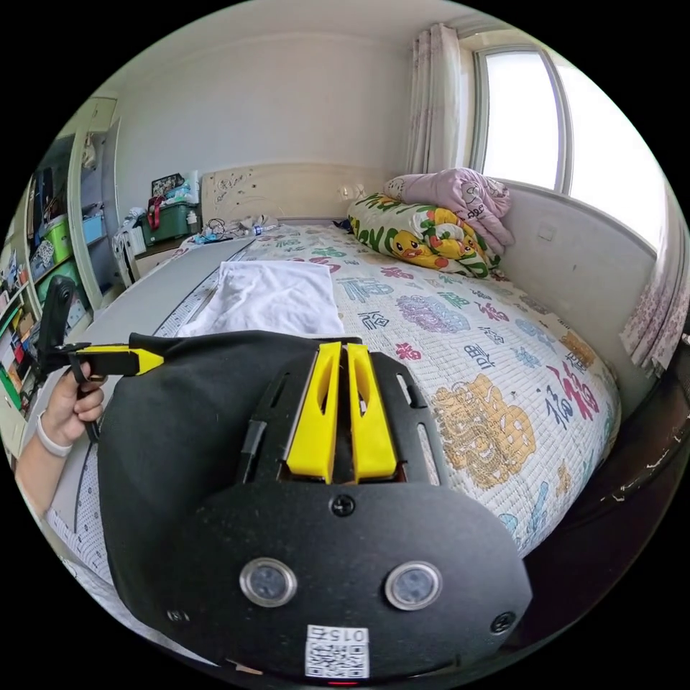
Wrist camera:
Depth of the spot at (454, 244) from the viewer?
about 85.2 cm

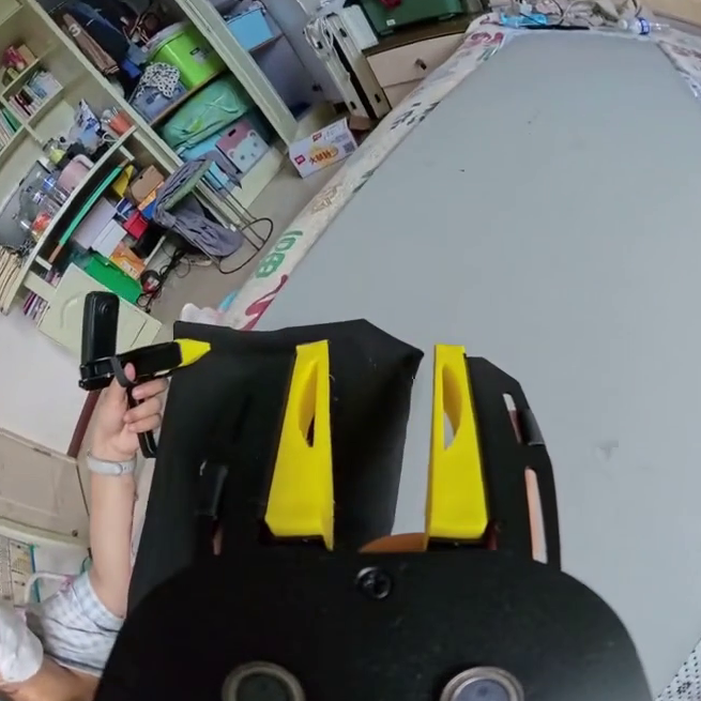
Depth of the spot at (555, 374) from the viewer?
about 19.1 cm

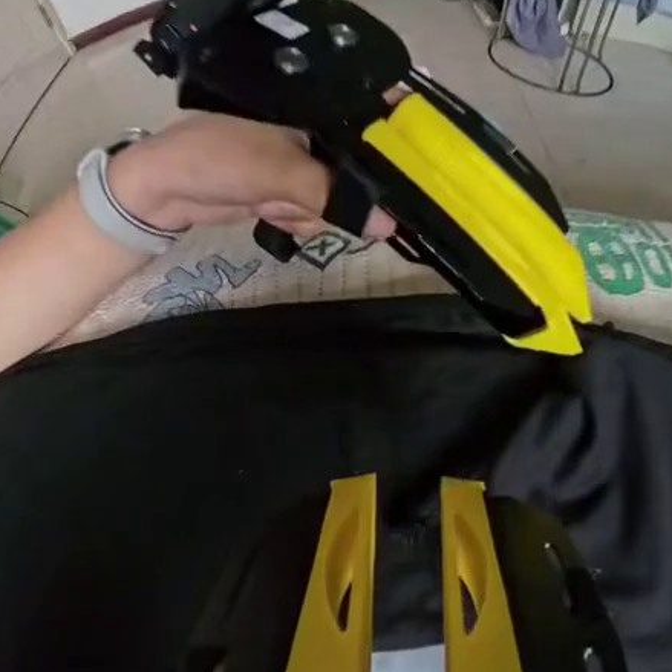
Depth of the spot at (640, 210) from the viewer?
about 101.1 cm

